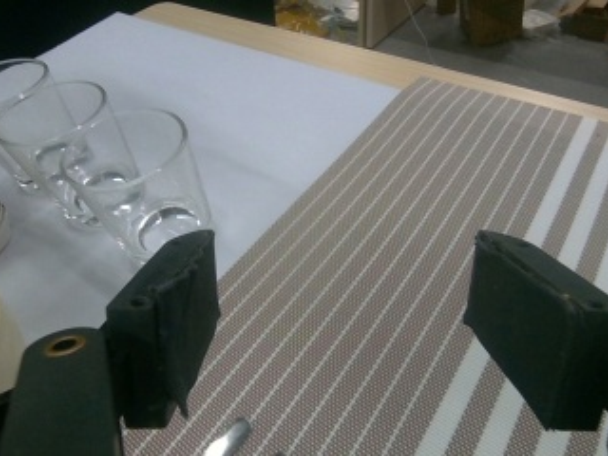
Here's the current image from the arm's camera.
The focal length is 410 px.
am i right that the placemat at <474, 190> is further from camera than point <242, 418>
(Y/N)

Y

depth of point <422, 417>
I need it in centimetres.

20.6 centimetres

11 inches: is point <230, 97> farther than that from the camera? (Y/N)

Y

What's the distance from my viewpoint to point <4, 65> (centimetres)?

32.7 centimetres

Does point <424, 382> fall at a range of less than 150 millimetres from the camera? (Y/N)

N

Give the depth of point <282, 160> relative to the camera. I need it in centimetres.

34.4 centimetres

